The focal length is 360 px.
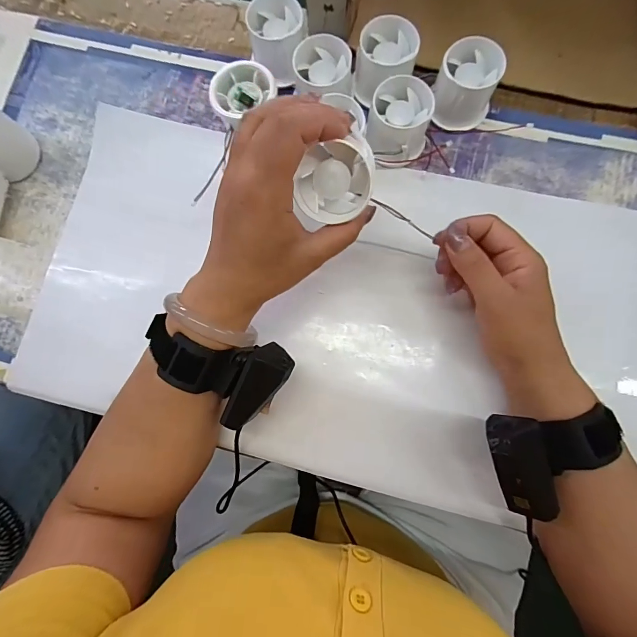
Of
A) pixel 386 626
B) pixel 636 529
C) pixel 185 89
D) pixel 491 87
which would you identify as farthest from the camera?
pixel 185 89

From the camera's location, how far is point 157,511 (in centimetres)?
27.9

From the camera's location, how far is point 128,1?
15.11 inches

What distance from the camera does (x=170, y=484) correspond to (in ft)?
0.921

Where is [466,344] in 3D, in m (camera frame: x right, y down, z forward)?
(0.126, 0.022, 0.306)

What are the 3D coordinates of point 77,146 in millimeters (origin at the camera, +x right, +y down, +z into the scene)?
(-247, -176, 366)

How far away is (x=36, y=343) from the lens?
341mm

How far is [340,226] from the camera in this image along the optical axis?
240 millimetres

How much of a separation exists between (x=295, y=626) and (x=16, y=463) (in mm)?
504

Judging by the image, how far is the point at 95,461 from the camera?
265mm

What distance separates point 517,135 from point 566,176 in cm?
6.0

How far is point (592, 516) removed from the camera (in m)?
0.252

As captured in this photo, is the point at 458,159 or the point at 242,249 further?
the point at 458,159

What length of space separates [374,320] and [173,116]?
29.1 centimetres

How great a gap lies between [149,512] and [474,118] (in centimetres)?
44.1

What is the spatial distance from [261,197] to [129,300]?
0.241 m

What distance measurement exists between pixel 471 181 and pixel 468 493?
0.920ft

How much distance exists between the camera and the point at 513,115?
13.54 inches

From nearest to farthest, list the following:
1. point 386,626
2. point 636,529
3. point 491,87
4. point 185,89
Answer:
point 386,626
point 636,529
point 491,87
point 185,89

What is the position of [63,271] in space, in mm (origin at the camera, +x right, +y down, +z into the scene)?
(-249, -45, 348)

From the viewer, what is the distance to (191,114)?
362mm

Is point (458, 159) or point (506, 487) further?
point (458, 159)

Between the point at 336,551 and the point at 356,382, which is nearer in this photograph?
the point at 336,551
